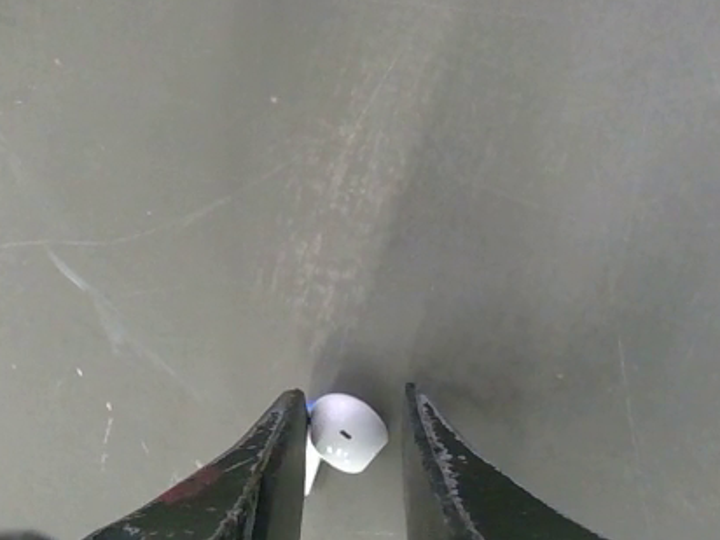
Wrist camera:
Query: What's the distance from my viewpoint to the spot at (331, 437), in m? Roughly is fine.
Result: About 0.15 m.
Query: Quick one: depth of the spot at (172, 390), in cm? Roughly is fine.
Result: About 17 cm.
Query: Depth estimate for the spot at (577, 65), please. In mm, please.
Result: About 126 mm.
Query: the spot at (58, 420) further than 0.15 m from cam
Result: Yes.
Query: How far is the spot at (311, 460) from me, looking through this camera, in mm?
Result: About 155 mm.
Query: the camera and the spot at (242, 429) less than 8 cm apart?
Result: No.
